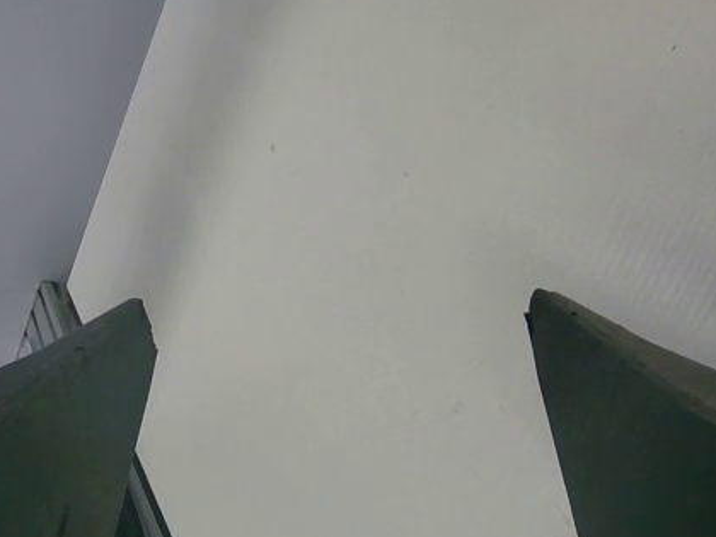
* **depth reading for the surface at (580, 299):** 0.259 meters
* **which farther the surface at (696, 500) vs the bare white table @ (481, 154):** the bare white table @ (481, 154)
* **deeper object, the surface at (74, 195) vs the surface at (532, 454):** the surface at (74, 195)
* **range to the surface at (350, 193):** 0.376 meters
* **camera-to-surface at (411, 51) distance:** 0.354 meters
* **distance camera to the surface at (694, 404):** 0.086 meters
* **real distance the surface at (74, 195) to the bare white table @ (481, 154):** 0.590 meters
